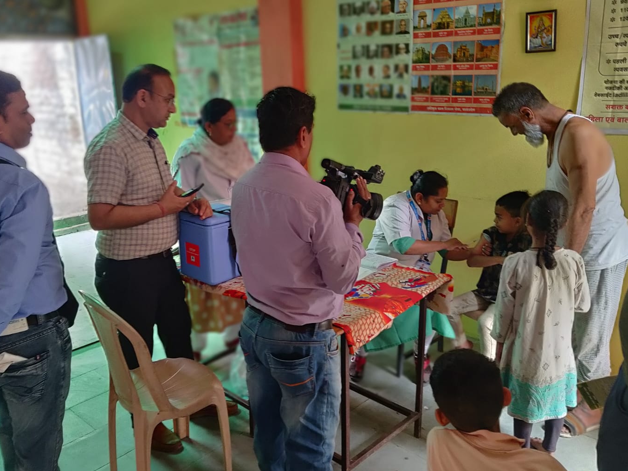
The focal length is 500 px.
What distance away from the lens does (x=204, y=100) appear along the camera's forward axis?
4025 millimetres

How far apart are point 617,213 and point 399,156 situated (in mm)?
879

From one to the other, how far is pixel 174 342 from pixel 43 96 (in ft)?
10.6

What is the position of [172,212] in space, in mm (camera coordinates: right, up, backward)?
(-561, 91, -1982)

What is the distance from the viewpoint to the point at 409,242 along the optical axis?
230cm

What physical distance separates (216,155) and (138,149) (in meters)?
0.86

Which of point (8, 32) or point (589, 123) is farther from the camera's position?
point (8, 32)

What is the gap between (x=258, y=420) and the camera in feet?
5.89

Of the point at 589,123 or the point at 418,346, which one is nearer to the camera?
the point at 589,123

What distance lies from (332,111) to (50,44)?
10.4ft

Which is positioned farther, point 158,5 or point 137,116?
point 158,5

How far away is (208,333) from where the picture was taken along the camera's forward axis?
324 centimetres

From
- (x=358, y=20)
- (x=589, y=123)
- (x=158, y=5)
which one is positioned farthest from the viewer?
(x=158, y=5)

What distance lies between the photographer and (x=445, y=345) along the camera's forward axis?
8.24ft

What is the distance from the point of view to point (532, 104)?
197 centimetres

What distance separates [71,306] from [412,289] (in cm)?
126

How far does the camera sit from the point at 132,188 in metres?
1.94

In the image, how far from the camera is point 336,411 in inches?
67.3

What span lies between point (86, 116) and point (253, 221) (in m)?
3.35

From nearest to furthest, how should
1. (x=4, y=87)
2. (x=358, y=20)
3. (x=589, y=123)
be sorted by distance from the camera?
(x=4, y=87) < (x=589, y=123) < (x=358, y=20)

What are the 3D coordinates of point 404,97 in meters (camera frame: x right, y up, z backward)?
(0.40, 0.61, -2.24)

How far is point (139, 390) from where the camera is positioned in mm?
1989

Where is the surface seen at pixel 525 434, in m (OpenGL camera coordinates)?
(0.85, -0.80, -2.09)
